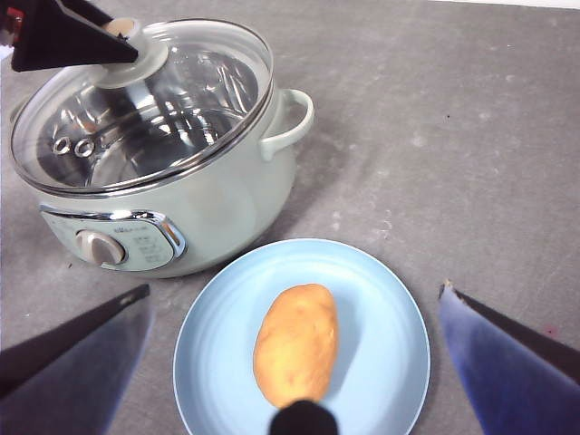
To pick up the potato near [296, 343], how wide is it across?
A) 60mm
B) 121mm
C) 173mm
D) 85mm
A)
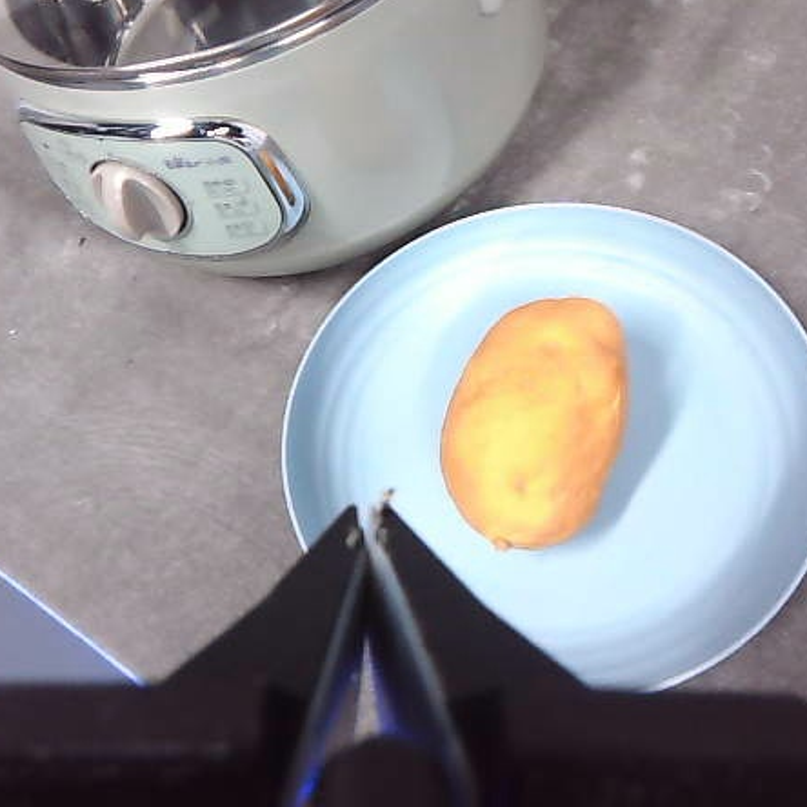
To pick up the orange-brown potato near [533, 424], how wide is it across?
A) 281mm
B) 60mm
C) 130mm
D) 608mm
B)
